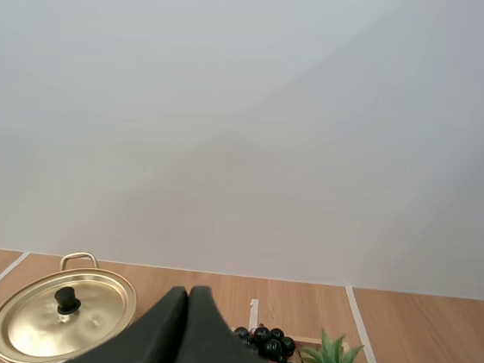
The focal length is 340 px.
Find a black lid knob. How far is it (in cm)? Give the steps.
Pixel: (67, 302)
Edge pixels: (59, 288), (72, 312)
Apparent span = √((72 − 59)² + (312 − 288)²) = 27 px
Actual span ≈ 3.3 cm
Distance from the camera = focal length × actual span / apparent span = 340 × 3.3 / 27 = 41.6 cm
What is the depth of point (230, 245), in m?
0.586
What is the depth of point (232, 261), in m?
0.603
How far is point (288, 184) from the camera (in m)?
0.521
